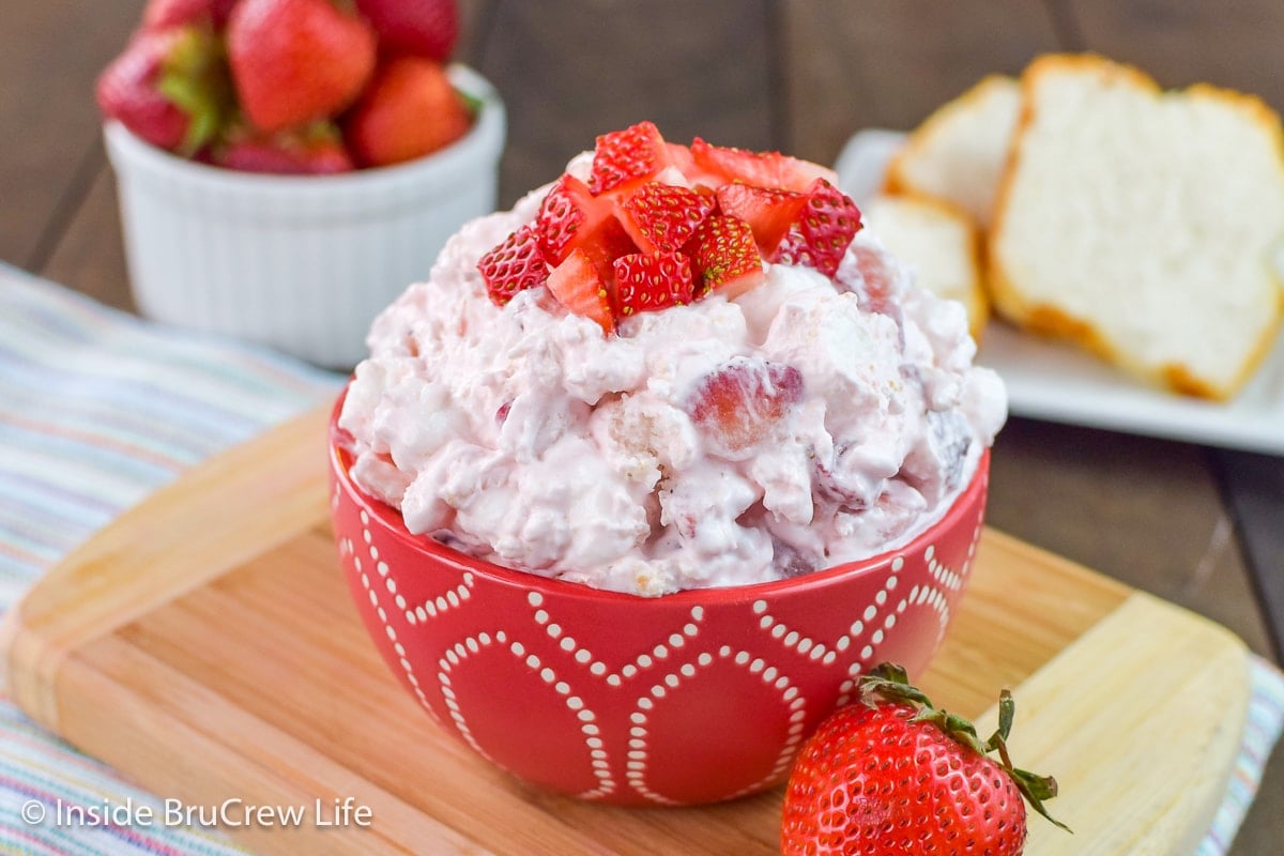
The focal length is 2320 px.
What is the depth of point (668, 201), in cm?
42.0
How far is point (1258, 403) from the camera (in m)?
0.610
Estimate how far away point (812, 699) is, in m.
0.425
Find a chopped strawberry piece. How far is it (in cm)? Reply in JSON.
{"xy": [758, 167], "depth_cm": 44.2}
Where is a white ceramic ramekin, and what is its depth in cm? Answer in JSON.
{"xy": [296, 235], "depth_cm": 62.9}
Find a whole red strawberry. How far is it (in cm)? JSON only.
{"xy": [287, 152], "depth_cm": 62.5}
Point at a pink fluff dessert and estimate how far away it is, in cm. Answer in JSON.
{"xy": [673, 380], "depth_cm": 40.5}
